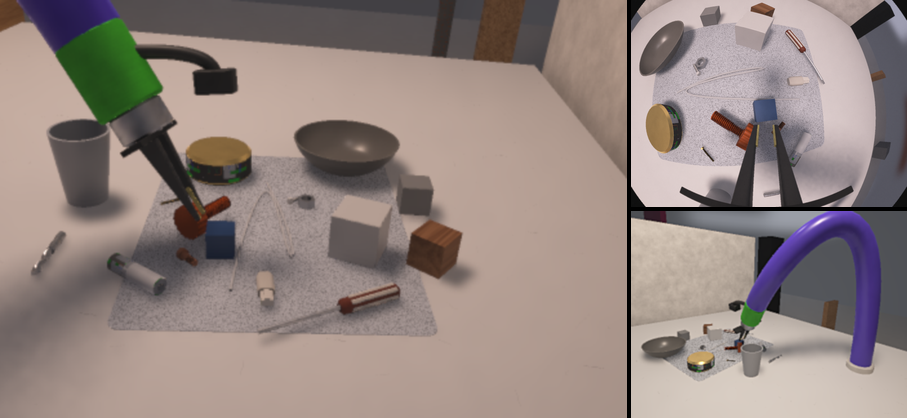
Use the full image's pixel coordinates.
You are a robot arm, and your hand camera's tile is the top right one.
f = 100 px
[request] In terms of distance to the camera, which is greater: the plug seen at (797, 81) or the bolt seen at (734, 129)? Tell me briefly.
[reply] Farther: the plug
[request] how much farther is the spot at pixel (746, 57) compared to the block seen at (765, 110)
Tell me briefly.
[reply] About 3.3 centimetres further away.
[request] What's the z-distance of the spot at pixel (780, 108) from the camera? Tell me briefly.
[reply] 17.1 centimetres or so.
